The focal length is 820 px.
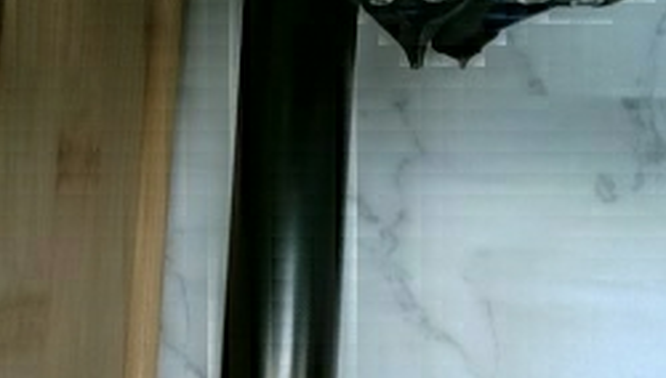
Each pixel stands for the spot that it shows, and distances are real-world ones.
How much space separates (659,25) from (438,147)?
0.219 feet

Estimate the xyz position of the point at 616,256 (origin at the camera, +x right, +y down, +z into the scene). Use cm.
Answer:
(7.6, 1.8, 22.7)

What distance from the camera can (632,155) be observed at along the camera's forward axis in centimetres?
22.9

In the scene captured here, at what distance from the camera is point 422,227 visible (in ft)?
0.765

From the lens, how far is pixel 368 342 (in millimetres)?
232

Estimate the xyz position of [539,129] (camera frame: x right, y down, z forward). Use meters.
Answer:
(0.057, -0.016, 0.232)

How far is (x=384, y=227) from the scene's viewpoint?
235 millimetres

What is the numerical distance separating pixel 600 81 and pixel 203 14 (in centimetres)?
11.3

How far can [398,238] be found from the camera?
0.767ft

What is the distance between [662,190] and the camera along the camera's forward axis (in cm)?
22.7

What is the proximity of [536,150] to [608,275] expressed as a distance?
3.9cm

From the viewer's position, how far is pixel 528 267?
229 mm

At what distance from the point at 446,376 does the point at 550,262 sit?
42mm

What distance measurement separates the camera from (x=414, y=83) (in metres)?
0.237

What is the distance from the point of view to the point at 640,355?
0.224m

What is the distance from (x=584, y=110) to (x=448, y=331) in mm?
71

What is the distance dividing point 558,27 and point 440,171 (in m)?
0.051

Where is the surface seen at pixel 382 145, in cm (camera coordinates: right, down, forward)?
(1.4, -1.3, 23.7)
